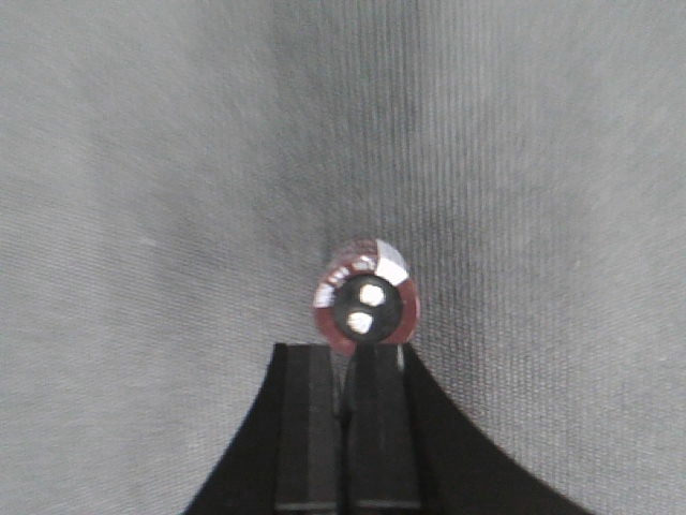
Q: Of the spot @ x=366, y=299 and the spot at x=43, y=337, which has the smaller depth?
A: The spot @ x=366, y=299.
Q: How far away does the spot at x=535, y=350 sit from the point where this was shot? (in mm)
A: Around 179 mm.
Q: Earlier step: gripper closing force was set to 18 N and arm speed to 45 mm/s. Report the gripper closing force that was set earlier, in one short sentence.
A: The gripper closing force was set to 18 N.
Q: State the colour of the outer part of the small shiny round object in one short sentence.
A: Its outer part is reddish-brown.
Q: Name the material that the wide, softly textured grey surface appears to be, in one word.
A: Fabric
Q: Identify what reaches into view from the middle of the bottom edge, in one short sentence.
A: It is the gripper's jaws.
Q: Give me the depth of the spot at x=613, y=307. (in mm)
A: Around 176 mm.
